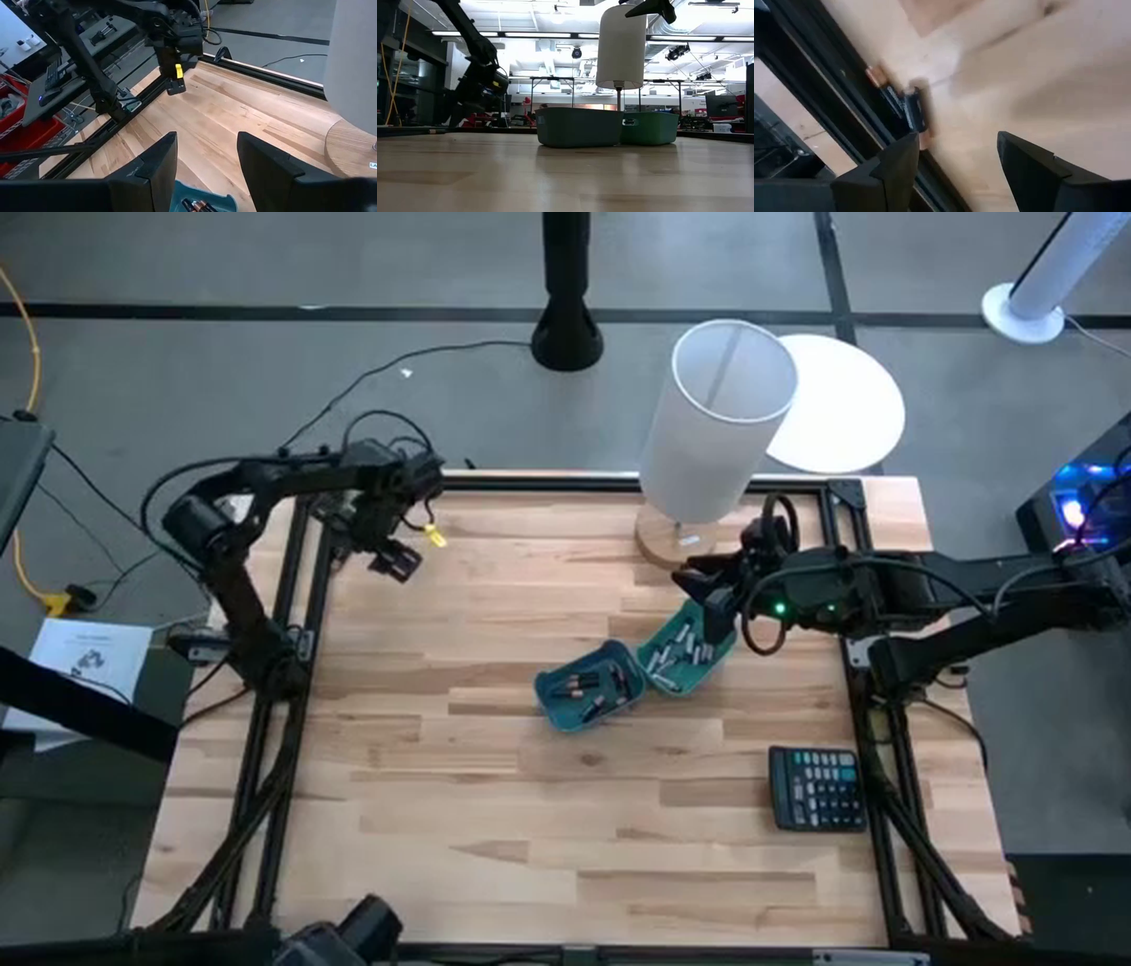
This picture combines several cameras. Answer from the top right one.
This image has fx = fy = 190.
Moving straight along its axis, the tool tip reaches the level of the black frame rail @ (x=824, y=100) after 0.052m.
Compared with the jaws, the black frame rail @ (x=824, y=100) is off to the left.
